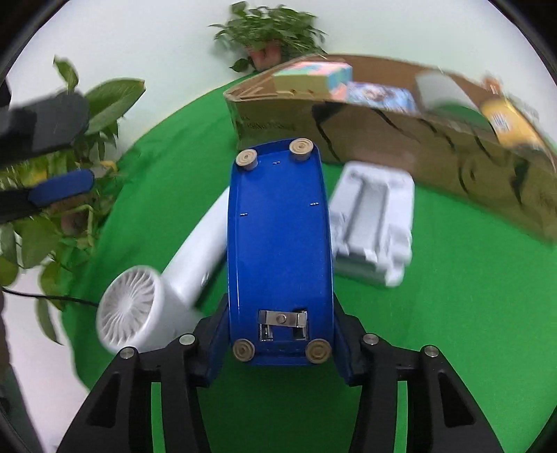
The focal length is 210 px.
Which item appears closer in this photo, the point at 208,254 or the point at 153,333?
the point at 153,333

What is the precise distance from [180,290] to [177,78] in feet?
2.72

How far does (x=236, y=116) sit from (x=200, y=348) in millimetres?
235

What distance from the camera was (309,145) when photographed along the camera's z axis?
12.1cm

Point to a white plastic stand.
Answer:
(376, 223)

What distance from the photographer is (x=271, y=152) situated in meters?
0.13

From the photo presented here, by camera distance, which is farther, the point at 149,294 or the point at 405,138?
the point at 405,138

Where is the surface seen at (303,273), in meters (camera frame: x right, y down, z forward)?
(0.011, 0.015, 0.102)

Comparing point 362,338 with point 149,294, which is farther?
point 149,294

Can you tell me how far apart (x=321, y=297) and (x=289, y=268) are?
0.02m

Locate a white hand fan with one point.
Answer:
(167, 278)

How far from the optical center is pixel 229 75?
2.439 feet

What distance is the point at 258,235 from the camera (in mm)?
112

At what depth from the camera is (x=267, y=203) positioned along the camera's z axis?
4.63 inches

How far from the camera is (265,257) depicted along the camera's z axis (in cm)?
10.7

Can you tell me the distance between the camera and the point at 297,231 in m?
0.11

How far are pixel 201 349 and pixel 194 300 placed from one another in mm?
76

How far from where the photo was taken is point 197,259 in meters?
0.15

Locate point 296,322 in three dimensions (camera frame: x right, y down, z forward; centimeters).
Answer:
(0.8, 3.7, 9.3)

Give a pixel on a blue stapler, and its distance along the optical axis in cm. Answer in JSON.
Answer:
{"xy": [279, 230], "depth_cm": 11.1}
